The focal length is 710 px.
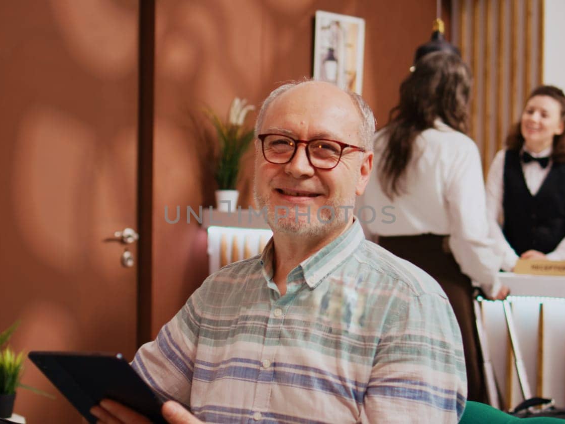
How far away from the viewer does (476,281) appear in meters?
2.49

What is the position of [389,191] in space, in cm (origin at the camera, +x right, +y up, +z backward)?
(38, 7, -256)

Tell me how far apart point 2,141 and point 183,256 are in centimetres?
106

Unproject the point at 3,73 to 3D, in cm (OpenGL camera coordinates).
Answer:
(-123, 61, -314)

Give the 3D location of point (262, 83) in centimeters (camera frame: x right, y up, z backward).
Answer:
(-11, 72, -402)

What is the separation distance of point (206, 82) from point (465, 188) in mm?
1773

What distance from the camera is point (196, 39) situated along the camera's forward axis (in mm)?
3712

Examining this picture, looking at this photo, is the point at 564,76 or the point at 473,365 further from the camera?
the point at 564,76

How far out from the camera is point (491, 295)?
2.48 meters

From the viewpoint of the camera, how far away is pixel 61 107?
11.0ft

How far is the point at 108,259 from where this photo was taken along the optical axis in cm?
354

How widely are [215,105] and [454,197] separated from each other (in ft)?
5.66

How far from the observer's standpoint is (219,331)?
1269 mm

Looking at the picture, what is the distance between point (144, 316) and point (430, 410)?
2.75 metres

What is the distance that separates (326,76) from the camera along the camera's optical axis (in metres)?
4.26

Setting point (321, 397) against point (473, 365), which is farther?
point (473, 365)

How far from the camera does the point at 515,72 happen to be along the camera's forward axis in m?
4.73

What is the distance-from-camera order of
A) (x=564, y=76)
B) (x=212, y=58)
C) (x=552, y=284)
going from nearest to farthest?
1. (x=552, y=284)
2. (x=212, y=58)
3. (x=564, y=76)

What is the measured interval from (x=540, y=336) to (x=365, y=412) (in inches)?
65.1

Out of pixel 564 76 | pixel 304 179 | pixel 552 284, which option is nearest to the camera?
pixel 304 179

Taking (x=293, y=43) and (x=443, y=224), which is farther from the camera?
(x=293, y=43)

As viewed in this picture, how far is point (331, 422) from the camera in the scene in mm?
1122

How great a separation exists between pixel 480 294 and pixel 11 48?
2253 mm
